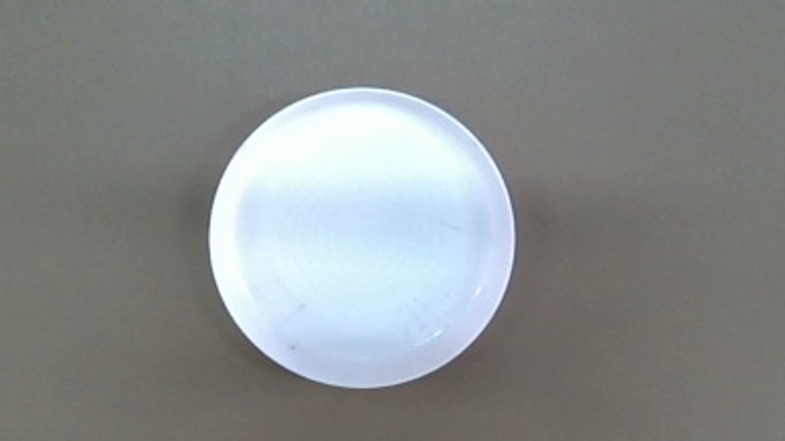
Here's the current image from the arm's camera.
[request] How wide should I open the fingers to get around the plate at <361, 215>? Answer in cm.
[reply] 18.5cm
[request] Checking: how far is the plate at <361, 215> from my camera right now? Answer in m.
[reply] 0.481m
